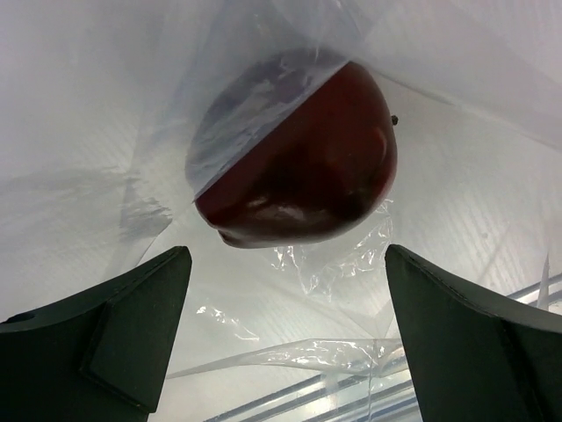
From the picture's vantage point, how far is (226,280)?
0.229m

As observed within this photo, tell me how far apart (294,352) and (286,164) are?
0.176 m

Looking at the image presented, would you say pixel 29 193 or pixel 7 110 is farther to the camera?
pixel 29 193

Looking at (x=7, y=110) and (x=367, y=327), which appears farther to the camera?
(x=367, y=327)

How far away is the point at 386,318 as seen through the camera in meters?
0.249

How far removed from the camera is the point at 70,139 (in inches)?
7.16

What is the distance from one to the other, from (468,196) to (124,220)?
0.208 meters

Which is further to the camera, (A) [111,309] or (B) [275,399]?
(B) [275,399]

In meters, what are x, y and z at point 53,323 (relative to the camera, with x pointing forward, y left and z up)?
(0.069, 0.047, -0.023)

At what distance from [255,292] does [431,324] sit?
0.147m

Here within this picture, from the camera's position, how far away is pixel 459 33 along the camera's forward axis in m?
0.164

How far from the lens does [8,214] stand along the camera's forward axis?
20.1 centimetres

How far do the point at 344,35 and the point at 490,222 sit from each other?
146 mm

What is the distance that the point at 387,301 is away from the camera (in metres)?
0.242

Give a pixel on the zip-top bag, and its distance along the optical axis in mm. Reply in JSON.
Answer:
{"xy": [105, 133], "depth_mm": 181}

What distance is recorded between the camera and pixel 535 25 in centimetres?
16.3

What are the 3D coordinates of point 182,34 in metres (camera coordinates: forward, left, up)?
(0.161, 0.049, 0.083)

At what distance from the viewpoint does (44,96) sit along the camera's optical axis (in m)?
0.171
